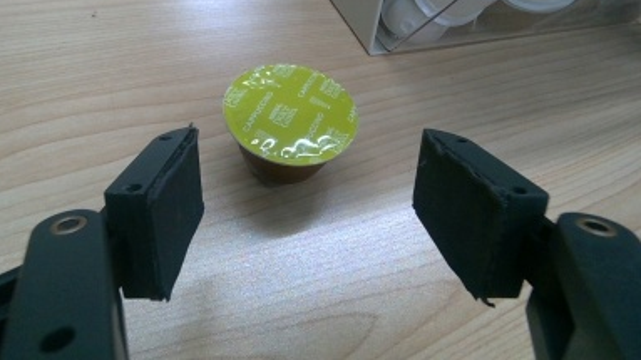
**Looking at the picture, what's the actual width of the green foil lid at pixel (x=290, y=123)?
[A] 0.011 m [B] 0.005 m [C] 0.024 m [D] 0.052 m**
D

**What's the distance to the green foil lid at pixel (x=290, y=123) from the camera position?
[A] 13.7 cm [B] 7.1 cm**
A

